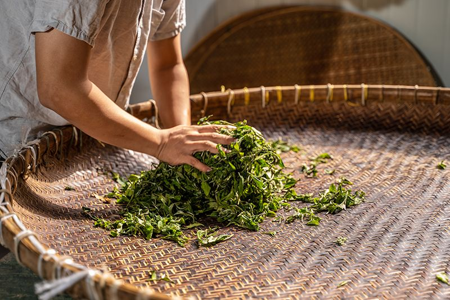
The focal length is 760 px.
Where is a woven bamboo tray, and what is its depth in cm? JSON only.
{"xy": [306, 50], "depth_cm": 251.6}
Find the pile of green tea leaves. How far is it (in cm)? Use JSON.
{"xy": [219, 192], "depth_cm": 132.0}
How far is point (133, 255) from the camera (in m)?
1.193
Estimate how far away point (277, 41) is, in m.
2.555
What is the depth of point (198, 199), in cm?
134.1
